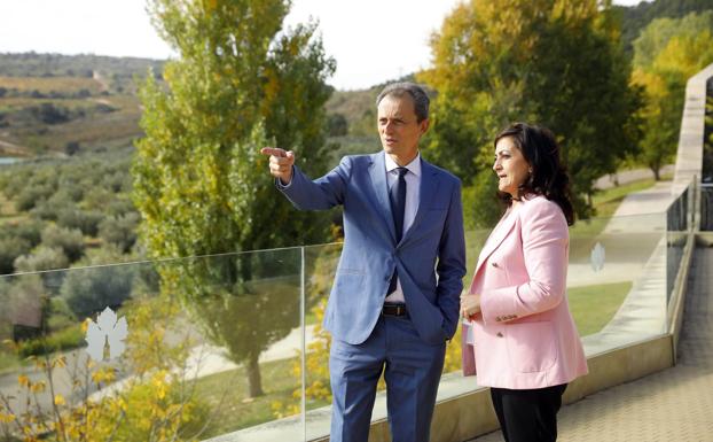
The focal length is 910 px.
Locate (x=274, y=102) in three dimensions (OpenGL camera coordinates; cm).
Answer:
(-108, 156, -1207)

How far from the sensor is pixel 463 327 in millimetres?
3377

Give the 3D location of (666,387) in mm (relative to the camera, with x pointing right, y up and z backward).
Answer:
(2338, -1253, -6891)

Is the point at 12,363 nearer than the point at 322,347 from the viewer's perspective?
Yes

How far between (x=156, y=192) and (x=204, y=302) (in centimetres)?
809

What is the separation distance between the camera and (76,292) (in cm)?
361

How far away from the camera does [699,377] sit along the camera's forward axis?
286 inches

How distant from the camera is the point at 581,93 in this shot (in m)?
28.9

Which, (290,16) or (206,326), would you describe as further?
(290,16)

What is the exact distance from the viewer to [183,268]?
13.1 feet

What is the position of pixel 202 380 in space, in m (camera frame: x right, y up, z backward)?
(-0.71, -0.74, -4.22)

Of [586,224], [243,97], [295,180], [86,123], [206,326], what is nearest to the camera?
[295,180]

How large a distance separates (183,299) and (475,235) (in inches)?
83.5

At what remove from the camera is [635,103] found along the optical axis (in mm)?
30141

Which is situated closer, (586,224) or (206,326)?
(206,326)

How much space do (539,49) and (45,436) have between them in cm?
2554

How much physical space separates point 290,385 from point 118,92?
65067mm

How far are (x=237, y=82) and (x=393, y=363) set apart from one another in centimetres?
934

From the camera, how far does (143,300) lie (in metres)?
3.81

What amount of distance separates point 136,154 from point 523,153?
10112 mm

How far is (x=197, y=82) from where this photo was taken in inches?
466

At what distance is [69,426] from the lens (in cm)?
375

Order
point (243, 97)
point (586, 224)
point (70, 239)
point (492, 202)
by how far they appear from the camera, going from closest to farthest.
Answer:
point (586, 224) < point (243, 97) < point (492, 202) < point (70, 239)
